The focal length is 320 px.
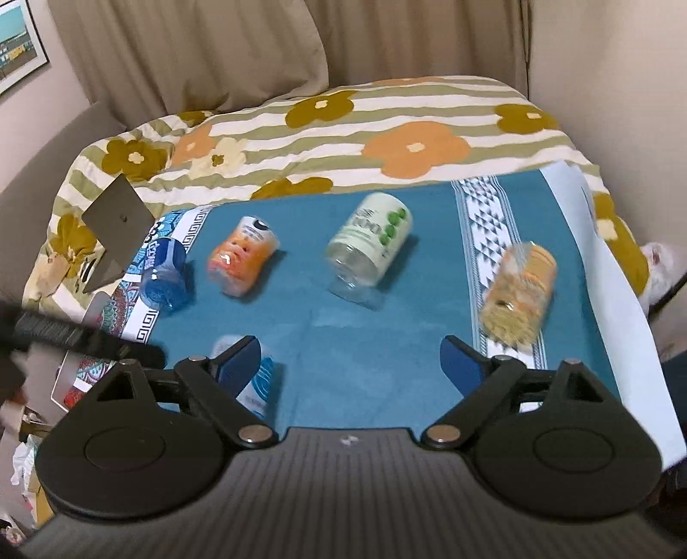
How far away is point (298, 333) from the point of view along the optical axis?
1.091 feet

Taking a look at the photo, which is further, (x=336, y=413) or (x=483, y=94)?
(x=483, y=94)

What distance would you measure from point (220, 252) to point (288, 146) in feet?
2.44

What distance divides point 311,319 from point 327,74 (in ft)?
3.90

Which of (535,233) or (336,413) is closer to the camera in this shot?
(336,413)

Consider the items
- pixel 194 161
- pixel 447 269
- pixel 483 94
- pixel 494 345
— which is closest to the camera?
pixel 494 345

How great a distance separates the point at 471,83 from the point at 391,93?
0.35 metres

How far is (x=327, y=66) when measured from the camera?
1238 millimetres

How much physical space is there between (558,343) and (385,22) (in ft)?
4.68

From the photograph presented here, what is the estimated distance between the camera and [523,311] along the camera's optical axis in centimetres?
23.3

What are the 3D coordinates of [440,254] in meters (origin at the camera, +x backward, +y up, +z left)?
(-0.358, 0.011, -0.107)

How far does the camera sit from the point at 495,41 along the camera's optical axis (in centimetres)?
108.9

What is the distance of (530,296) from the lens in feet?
0.78

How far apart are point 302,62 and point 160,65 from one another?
766mm

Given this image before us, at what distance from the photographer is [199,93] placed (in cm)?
141.5

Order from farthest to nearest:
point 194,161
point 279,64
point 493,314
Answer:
point 279,64
point 194,161
point 493,314

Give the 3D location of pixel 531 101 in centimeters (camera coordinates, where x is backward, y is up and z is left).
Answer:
(-114.3, 73.6, -83.9)

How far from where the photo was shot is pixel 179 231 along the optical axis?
0.50 metres

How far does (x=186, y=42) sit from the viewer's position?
1147 millimetres

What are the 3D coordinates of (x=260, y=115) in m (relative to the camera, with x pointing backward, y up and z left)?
(-1.166, 0.597, 0.348)

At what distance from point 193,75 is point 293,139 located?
34.33 inches

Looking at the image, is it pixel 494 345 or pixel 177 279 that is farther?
pixel 177 279

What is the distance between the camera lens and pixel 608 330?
207mm
